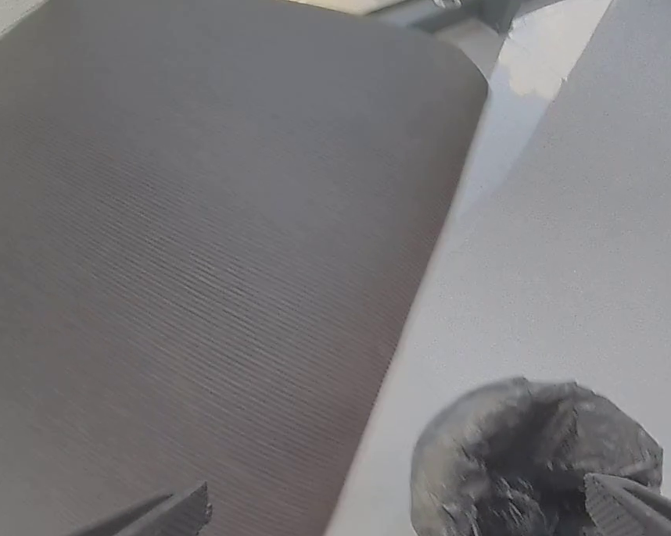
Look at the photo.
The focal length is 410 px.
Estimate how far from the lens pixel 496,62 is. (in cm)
88.3 cm
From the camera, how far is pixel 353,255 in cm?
15.6 cm
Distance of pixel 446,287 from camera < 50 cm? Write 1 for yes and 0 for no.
0
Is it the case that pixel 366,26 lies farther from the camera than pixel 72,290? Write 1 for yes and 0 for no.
1
